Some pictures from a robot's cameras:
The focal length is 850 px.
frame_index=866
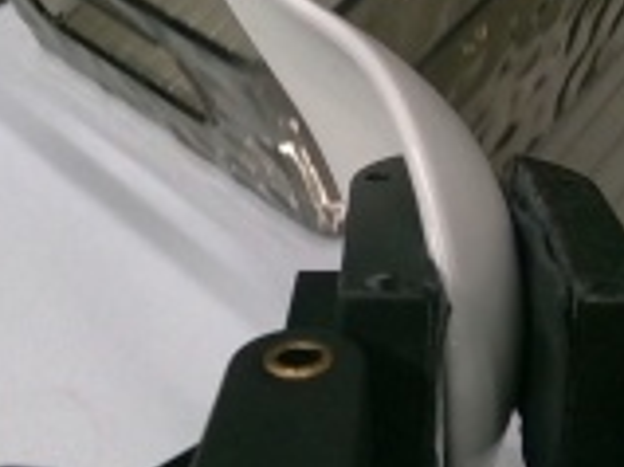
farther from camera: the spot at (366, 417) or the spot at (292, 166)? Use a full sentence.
Of the two, the spot at (366, 417) and the spot at (292, 166), the farther is the spot at (292, 166).

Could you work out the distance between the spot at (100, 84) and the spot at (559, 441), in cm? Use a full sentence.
The 3D distance between the spot at (100, 84) and the spot at (559, 441) comes to 23.8cm.

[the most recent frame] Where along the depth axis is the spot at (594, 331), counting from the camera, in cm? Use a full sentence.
Along the camera's viewing axis, the spot at (594, 331) is 7.3cm out.

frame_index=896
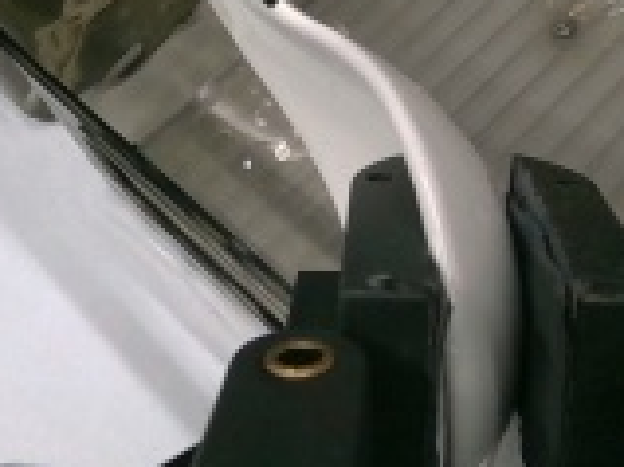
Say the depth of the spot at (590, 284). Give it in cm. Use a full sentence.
The depth of the spot at (590, 284) is 7.5cm.

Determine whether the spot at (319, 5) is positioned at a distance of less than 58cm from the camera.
yes

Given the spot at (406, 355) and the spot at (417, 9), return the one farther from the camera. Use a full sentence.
Of the spot at (406, 355) and the spot at (417, 9), the one with the larger depth is the spot at (417, 9).

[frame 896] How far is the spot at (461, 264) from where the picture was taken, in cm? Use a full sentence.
The picture puts the spot at (461, 264) at a depth of 8.6cm.

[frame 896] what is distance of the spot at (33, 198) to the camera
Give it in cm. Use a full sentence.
The spot at (33, 198) lies at roughly 26.4cm from the camera.

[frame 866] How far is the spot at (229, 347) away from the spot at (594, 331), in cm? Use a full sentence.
The distance of the spot at (229, 347) from the spot at (594, 331) is about 16.8cm.

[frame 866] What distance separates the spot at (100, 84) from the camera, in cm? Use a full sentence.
In camera coordinates, the spot at (100, 84) has a depth of 28.6cm.

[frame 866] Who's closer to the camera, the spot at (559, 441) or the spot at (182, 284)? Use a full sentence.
Of the spot at (559, 441) and the spot at (182, 284), nearest the camera position is the spot at (559, 441).

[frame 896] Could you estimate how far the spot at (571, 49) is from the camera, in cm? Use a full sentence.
From the look of it, the spot at (571, 49) is 25.2cm from the camera.

